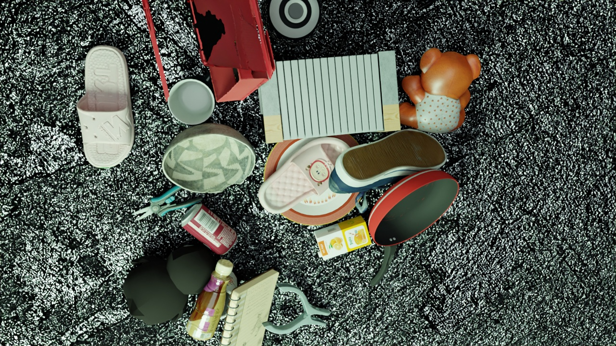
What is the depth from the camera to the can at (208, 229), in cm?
94.6
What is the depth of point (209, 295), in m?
0.865
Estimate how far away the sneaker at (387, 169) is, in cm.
93.9
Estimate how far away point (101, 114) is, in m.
0.816
